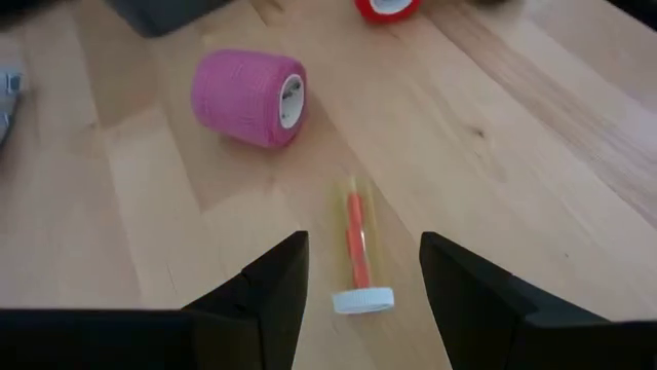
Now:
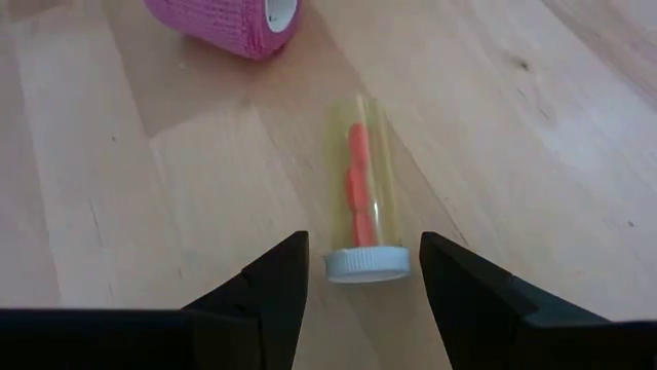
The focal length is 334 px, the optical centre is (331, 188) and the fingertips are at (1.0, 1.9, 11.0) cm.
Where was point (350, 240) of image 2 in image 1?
[351, 284]
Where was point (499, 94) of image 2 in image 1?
[461, 158]
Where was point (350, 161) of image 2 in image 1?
[348, 223]
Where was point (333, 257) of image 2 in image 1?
[339, 296]
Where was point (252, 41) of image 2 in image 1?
[270, 136]
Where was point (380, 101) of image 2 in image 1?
[370, 170]
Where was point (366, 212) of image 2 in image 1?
[362, 262]
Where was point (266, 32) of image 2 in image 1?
[280, 129]
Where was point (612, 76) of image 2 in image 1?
[551, 137]
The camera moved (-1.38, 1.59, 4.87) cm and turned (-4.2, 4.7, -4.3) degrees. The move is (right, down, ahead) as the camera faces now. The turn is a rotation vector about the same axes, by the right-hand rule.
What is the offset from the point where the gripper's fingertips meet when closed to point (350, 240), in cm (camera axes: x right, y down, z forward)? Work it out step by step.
Same point in image 1: (351, 284)
Lens distortion: small
With the camera's turn undone = (351, 284) rotated by (4.2, -4.7, 4.3) degrees = (317, 258)
Disparity in x = 317 - 350 = -33 px
Pixels from centre = 317 - 331 = -14 px
Depth = (focal length * move right - pixels from centre * move ahead) / disparity = (334 * (-1.38) - (-14) * 4.87) / (-33) = (-460.92 - (-68.18)) / (-33) = -392.74 / (-33) = 11.9 cm
Right of the camera = (x - centre x) * depth / focal length = (350 - 331) * 11.9 / 334 = 0.7 cm
Down from the camera = (y - centre y) * depth / focal length = (240 - 188) * 11.9 / 334 = 1.9 cm
From the fingertips = (right, down, depth) - fingertips = (0.7, 1.9, 11.9) - (1.0, 1.9, 11.0) = (-0.3, 0.0, 0.9) cm
Between the fingers? maybe
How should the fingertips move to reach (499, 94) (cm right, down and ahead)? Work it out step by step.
Same point in image 1: (461, 158)
Lens distortion: small
With the camera's turn undone = (461, 158) rotated by (4.2, -4.7, 4.3) degrees = (434, 143)
Disparity in x = 434 - 499 = -65 px
Pixels from centre = 434 - 331 = 103 px
Depth = (focal length * move right - pixels from centre * move ahead) / disparity = (334 * (-1.38) - 103 * 4.87) / (-65) = (-460.92 - 501.61) / (-65) = -962.53 / (-65) = 14.8 cm
Right of the camera = (x - centre x) * depth / focal length = (499 - 331) * 14.8 / 334 = 7.4 cm
Down from the camera = (y - centre y) * depth / focal length = (94 - 188) * 14.8 / 334 = -4.2 cm
From the fingertips = (right, down, depth) - fingertips = (7.4, -4.2, 14.8) - (1.0, 1.9, 11.0) = (6.4, -6.1, 3.8) cm
Between the fingers? no
